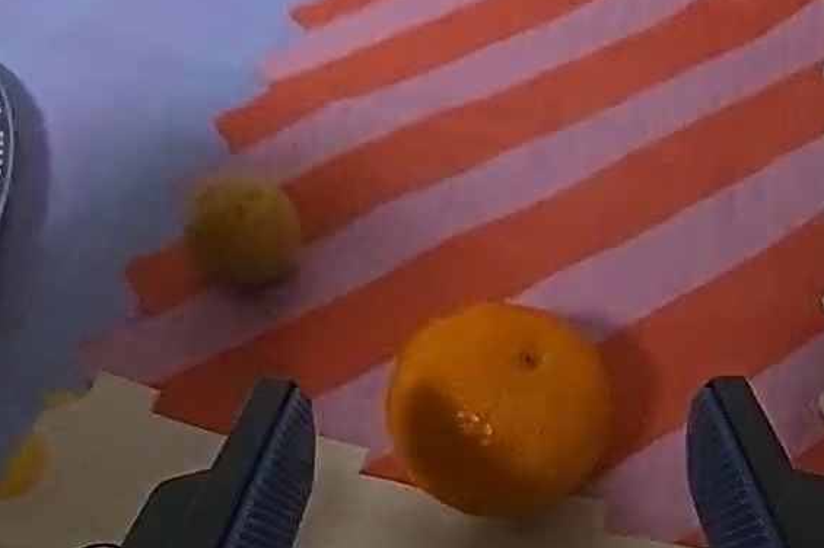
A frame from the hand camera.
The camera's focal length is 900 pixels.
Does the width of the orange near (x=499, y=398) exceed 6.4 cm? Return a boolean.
False
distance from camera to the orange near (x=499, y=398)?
15.5 cm
